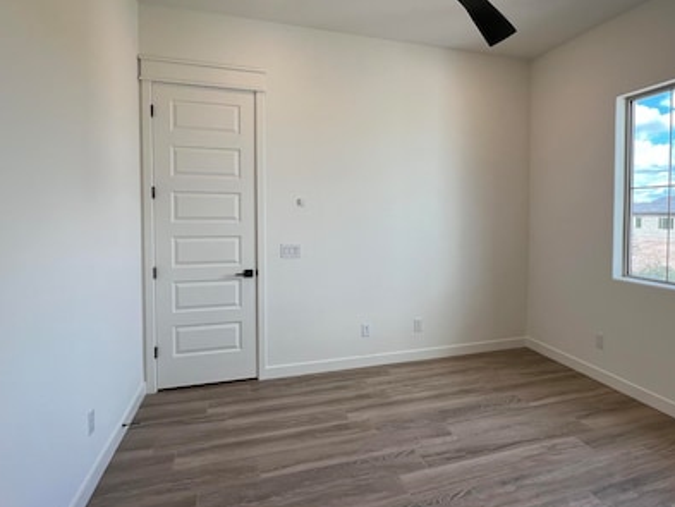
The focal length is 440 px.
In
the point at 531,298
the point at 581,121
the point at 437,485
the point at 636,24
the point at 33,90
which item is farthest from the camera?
the point at 531,298

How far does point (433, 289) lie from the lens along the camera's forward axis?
4172 millimetres

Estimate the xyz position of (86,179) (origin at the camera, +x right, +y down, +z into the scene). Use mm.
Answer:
(-1215, -381, 2440)

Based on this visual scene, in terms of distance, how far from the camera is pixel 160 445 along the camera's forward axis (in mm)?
2920

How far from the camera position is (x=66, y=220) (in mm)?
2183

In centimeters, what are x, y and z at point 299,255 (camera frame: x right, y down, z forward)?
(-28, 0, 389)

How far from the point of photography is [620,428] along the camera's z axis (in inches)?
105

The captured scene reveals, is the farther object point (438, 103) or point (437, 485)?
point (438, 103)

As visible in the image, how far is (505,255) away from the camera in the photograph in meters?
4.28

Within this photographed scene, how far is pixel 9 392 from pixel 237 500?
114cm

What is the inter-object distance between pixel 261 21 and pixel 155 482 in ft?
10.7

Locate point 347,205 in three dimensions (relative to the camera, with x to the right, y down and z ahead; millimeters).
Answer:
(127, -436, 3929)

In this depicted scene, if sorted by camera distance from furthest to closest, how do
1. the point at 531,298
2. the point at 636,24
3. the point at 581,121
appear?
the point at 531,298 > the point at 581,121 > the point at 636,24

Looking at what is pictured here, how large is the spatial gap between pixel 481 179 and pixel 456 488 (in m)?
2.85

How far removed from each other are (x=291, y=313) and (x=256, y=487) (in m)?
1.64

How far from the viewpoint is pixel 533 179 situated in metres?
4.19

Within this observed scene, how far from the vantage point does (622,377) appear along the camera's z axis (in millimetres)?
3180

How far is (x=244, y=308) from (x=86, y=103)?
1.92 metres

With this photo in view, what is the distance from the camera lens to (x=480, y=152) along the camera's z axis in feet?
13.5

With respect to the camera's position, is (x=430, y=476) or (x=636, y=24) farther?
(x=636, y=24)

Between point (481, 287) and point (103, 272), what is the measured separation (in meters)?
3.14

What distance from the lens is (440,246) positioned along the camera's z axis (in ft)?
13.6

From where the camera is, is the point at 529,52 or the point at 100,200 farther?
the point at 529,52
